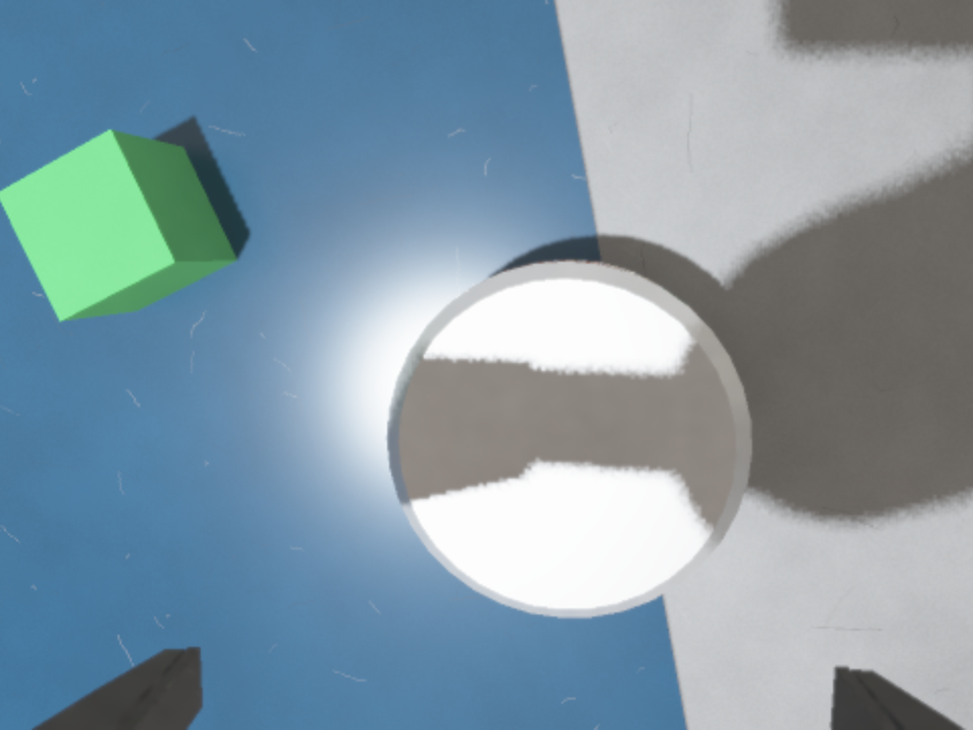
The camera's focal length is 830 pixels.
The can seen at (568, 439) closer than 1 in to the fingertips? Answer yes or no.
no
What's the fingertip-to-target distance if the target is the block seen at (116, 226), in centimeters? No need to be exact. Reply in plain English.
Measured from the fingertips, the block seen at (116, 226) is 14 cm away.
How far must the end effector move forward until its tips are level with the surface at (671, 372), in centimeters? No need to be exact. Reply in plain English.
For the fingertips to be even with the surface at (671, 372), the arm must advance 6 cm.
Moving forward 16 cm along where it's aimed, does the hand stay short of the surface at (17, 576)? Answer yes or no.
no
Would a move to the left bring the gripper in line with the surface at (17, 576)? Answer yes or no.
yes
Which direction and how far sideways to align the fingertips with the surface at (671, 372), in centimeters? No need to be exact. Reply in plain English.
Compared with the fingertips, the surface at (671, 372) sits off to the side by 3 cm to the right.
